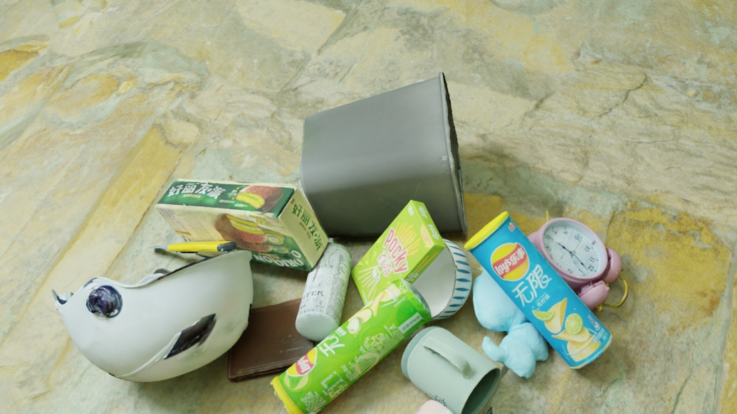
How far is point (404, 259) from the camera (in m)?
0.893
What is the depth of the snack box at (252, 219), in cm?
94.4
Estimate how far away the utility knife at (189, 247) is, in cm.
97.1
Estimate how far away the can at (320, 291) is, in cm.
91.5
